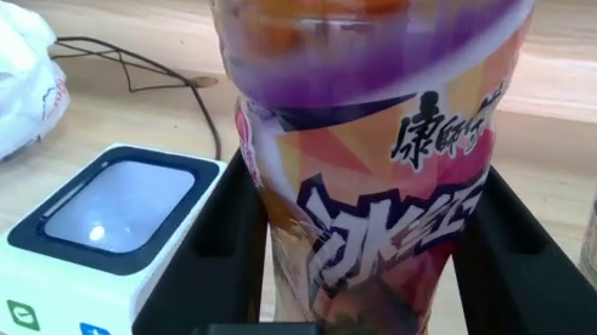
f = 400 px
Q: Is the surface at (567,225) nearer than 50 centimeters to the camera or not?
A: yes
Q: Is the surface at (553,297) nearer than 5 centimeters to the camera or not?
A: no
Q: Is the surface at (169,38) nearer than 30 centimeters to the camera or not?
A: no
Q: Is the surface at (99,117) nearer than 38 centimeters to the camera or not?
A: no
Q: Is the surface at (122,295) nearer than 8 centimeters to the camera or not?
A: no
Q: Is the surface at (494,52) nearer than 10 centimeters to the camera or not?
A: yes
